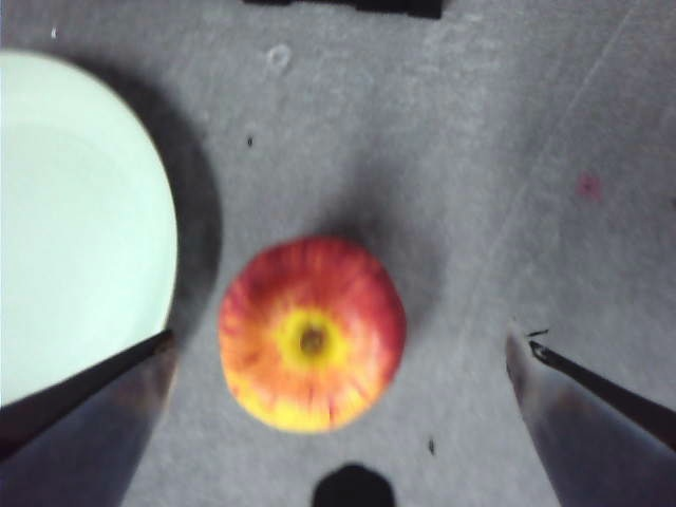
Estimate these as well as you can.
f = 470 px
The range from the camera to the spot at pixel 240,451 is 224 mm.
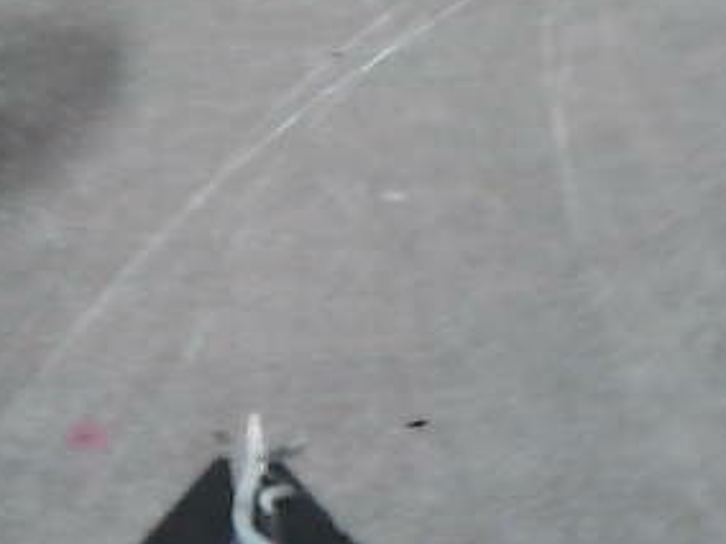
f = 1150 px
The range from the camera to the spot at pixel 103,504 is 287 mm.
